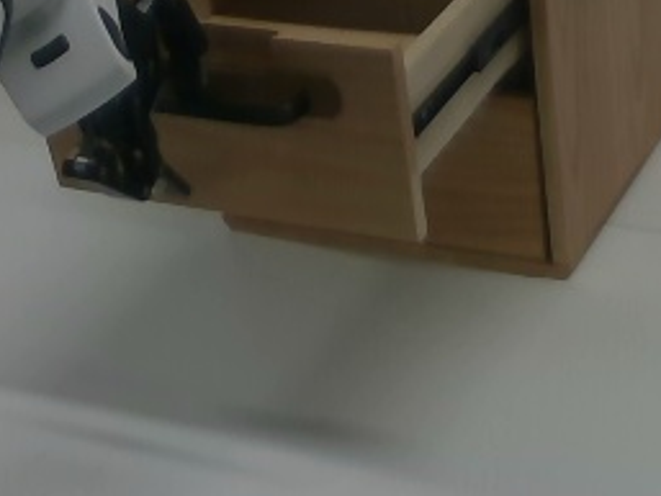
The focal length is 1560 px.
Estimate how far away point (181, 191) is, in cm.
103.1
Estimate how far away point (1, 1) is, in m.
0.783
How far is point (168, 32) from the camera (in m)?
1.013
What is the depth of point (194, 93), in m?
1.027
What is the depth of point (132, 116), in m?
0.957
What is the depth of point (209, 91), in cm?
104.1
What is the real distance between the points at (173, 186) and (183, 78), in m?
0.072
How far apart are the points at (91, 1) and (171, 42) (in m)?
0.179
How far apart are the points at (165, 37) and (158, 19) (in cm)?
3.1
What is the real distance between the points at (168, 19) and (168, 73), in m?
0.034
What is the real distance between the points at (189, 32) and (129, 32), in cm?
9.7
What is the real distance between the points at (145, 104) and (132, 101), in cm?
1.2
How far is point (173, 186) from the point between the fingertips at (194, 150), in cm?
3.8
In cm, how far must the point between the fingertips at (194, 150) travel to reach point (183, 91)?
4.2
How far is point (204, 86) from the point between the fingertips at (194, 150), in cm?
4.4
